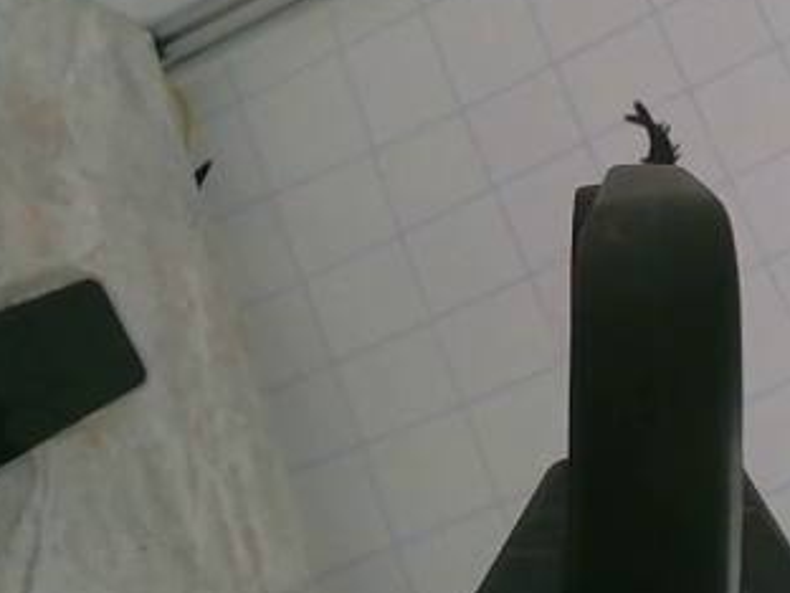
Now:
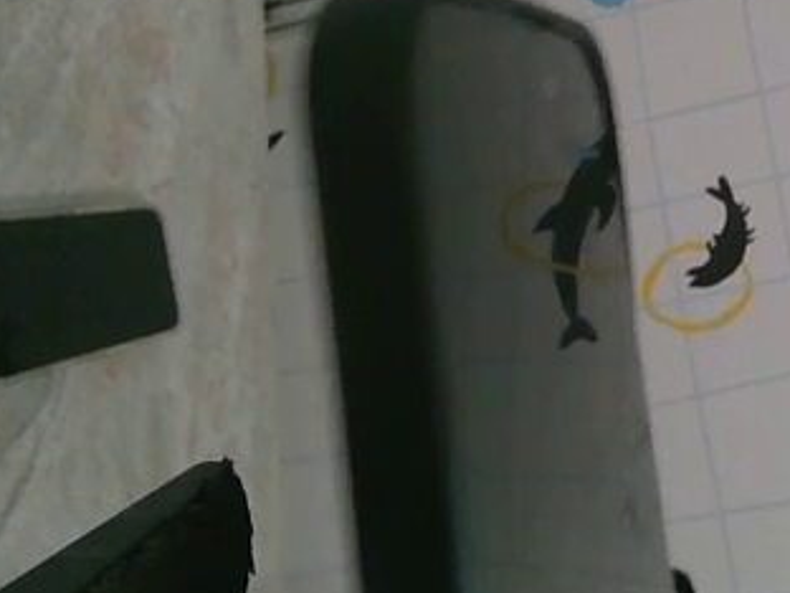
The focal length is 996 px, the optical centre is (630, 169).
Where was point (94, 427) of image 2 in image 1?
[90, 494]
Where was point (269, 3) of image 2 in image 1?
[160, 42]
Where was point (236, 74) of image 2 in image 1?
[144, 122]
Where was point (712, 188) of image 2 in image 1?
[630, 115]
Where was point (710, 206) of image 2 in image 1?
[632, 133]
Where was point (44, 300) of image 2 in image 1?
[4, 394]
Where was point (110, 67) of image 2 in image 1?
[10, 153]
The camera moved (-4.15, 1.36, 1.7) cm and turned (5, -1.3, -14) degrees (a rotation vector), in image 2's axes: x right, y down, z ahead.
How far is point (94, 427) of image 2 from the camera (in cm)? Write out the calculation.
Match in image 1: (90, 494)
Lens distortion: small
With the camera's turn undone = (90, 494) rotated by (-5, 1.3, 14) degrees = (31, 446)
Shift in x = 31 - 94 = -63 px
Pixels from centre = 31 - 630 = -599 px
Depth = (focal length * move right - pixels from centre * move ahead) / shift = (996 * (-4.15) - (-599) * 1.7) / (-63) = (-4133.4 - (-1018.3)) / (-63) = -3115.1 / (-63) = 49.4 cm
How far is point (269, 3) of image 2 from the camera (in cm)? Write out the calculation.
Match in image 1: (160, 42)
Lens distortion: small
With the camera's turn undone = (160, 42) rotated by (-5, 1.3, 14) degrees = (226, 25)
Shift in x = 226 - 269 = -43 px
Pixels from centre = 226 - 630 = -404 px
Depth = (focal length * move right - pixels from centre * move ahead) / shift = (996 * (-4.15) - (-404) * 1.7) / (-43) = (-4133.4 - (-686.8)) / (-43) = -3446.6 / (-43) = 80.2 cm
